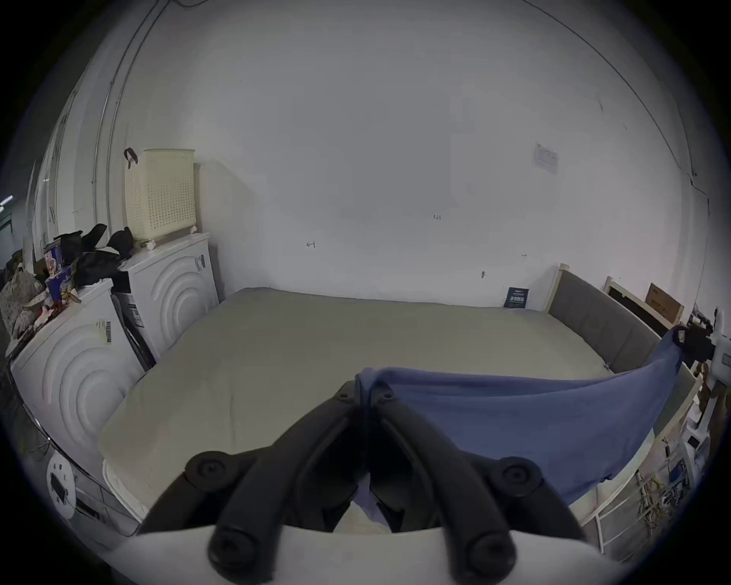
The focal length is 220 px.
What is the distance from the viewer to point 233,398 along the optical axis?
1.620ft

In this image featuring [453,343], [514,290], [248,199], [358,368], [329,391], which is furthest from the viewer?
[514,290]

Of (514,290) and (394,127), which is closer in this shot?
(394,127)

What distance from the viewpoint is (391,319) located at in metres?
0.979

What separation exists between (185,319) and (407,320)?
109.0 cm

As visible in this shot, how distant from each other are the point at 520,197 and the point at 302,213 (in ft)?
3.920

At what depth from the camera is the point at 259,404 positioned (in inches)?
19.53

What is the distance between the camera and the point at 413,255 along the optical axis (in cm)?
110.1

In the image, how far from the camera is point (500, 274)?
1.122 m

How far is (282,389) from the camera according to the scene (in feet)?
1.832

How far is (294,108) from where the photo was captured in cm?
78.8

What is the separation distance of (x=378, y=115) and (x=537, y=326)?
4.551ft

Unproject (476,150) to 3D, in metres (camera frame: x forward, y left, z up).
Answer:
(0.847, -0.561, 0.728)

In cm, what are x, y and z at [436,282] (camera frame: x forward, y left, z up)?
(115.7, -39.2, 6.2)

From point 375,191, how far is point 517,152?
0.837 m

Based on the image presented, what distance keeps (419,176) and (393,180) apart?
0.128 meters

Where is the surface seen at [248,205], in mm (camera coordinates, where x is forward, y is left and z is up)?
(1010, 646, 481)

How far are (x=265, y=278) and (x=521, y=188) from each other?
5.115 ft

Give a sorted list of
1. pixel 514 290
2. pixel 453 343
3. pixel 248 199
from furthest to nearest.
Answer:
1. pixel 514 290
2. pixel 248 199
3. pixel 453 343

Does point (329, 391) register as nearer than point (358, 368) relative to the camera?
Yes

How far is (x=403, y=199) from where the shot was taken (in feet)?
3.234

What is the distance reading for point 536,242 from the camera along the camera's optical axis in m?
1.021

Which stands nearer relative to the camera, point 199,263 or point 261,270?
point 199,263
